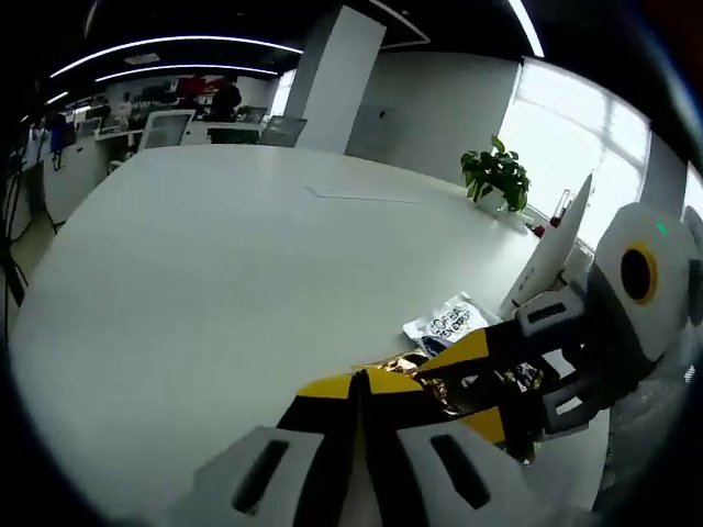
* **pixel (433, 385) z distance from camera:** 13.1 cm.
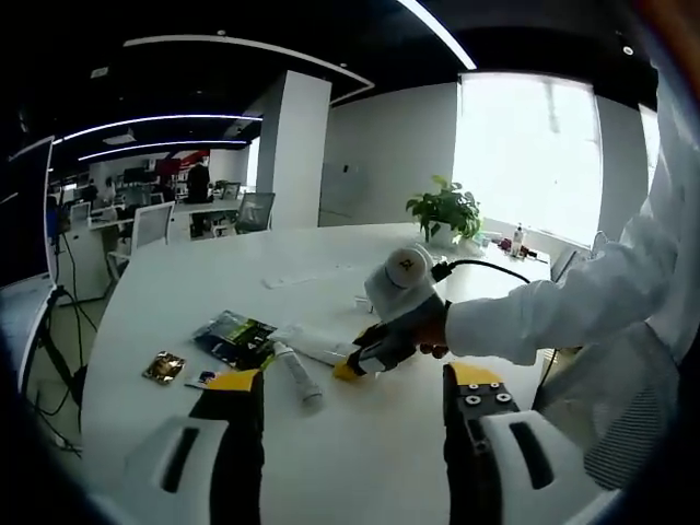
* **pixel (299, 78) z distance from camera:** 228.6 cm.
